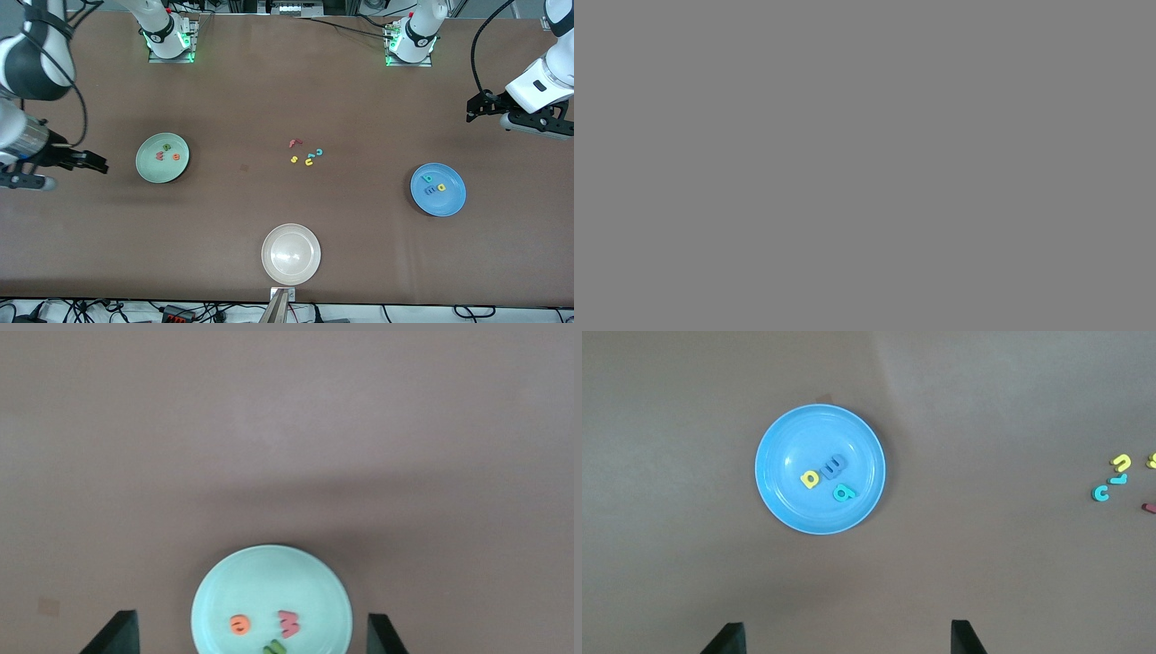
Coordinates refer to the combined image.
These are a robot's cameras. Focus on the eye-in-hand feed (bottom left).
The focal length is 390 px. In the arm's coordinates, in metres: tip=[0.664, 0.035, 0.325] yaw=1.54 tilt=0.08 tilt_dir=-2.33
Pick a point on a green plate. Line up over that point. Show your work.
Green plate: at (260, 580)
Spot straight below the gripper: (286, 511)
Error right in the picture ≈ -0.034 m
Error up in the picture ≈ -0.088 m
Picture right, in the arm's axes = (cos(yaw), sin(yaw)) = (cos(1.54), sin(1.54)) = (0.031, 1.000)
Picture up, in the arm's axes = (-sin(yaw), cos(yaw)) = (-1.000, 0.031)
Move = error right · picture right + error up · picture up = -0.034 · (0.031, 1.000) + (-0.088) · (-1.000, 0.031) = (0.087, -0.037) m
Target = tip + move = (0.664, 0.035) + (0.087, -0.037) = (0.751, -0.002) m
Length of the move = √(0.087² + (-0.037)²) = 0.095 m
Lined up before the move (within 0.02 m)? 0.095 ≥ 0.02, so no
